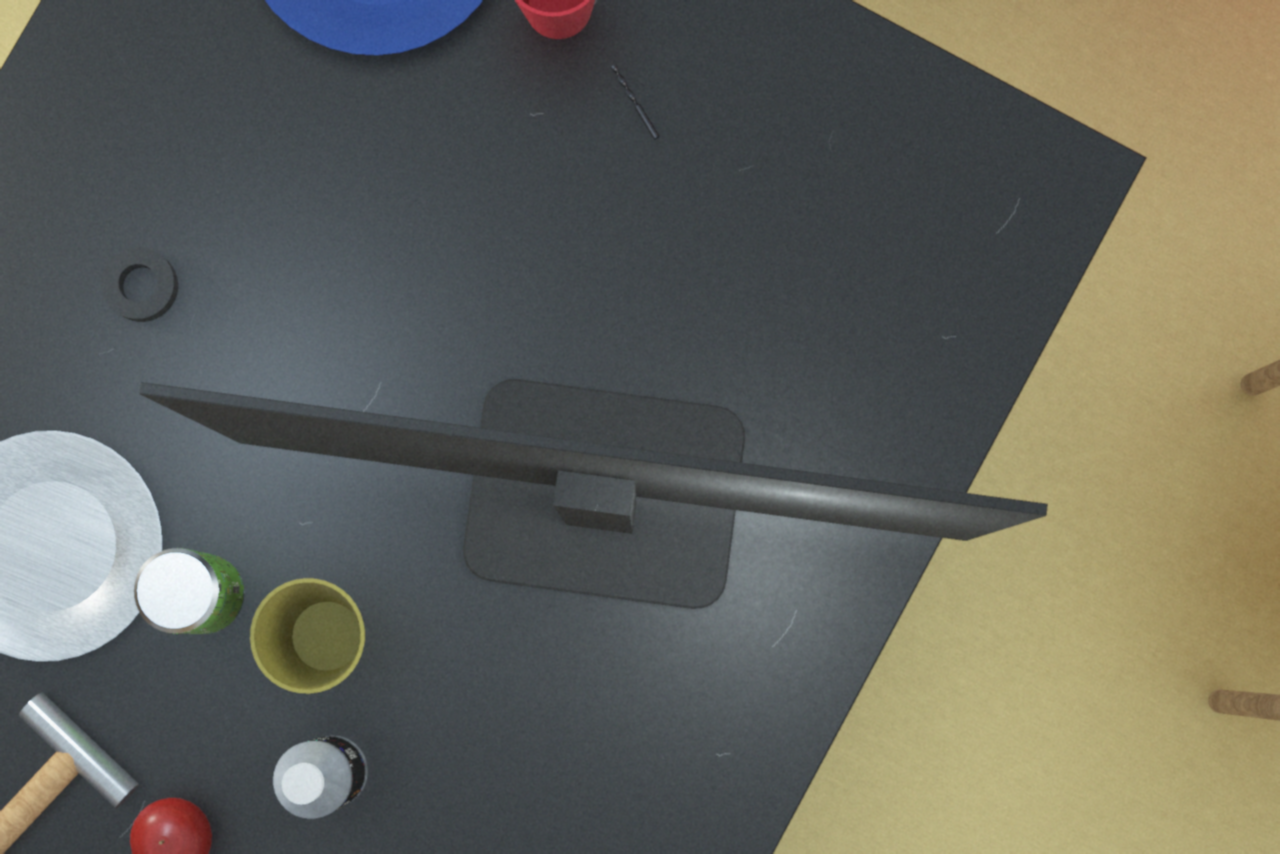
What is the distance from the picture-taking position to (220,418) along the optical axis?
1.554 m

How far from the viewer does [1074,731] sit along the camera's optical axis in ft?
8.707

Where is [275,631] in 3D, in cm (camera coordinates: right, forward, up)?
(-29.3, 180.9, -16.5)

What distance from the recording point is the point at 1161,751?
104.39 inches

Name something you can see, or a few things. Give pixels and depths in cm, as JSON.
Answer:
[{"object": "hammer", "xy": [61, 769], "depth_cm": 182.7}, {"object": "can", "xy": [188, 592], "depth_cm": 174.4}]

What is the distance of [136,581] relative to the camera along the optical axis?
1.748 metres

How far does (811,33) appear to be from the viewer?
1910 millimetres

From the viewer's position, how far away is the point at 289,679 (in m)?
1.774

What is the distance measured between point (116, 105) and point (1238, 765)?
1525 mm

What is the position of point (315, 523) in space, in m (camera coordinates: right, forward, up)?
(-0.270, 1.871, -0.080)

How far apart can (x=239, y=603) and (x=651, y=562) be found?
340 mm

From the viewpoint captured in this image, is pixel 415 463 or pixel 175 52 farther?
pixel 175 52

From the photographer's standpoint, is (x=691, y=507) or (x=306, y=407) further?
(x=691, y=507)

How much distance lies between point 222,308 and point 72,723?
364 mm

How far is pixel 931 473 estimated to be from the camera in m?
1.874

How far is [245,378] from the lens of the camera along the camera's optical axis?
1.883 m

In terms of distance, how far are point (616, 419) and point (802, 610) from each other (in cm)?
22.1

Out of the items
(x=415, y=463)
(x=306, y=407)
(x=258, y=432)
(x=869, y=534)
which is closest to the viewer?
(x=306, y=407)
